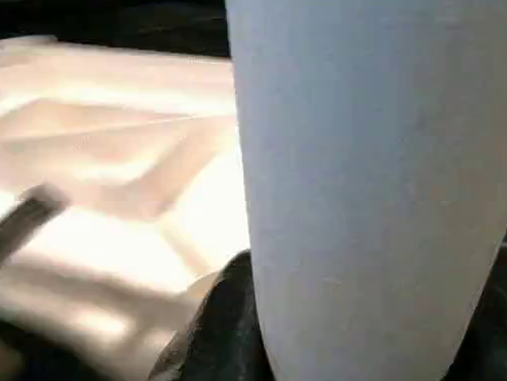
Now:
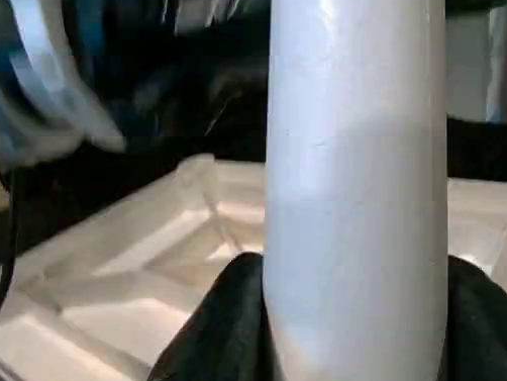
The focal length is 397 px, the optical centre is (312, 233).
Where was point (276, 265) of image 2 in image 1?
moved
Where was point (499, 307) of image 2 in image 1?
on the gripper
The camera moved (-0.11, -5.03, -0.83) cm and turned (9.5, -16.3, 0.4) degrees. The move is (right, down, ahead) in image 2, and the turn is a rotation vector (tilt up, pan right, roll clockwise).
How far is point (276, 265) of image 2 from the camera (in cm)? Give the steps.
In image 1: it moved, so can't triangulate
Depth ≈ 8.3 cm
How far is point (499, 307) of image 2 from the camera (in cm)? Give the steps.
In image 1: it moves with the camera, so can't triangulate
Depth ≈ 7.6 cm
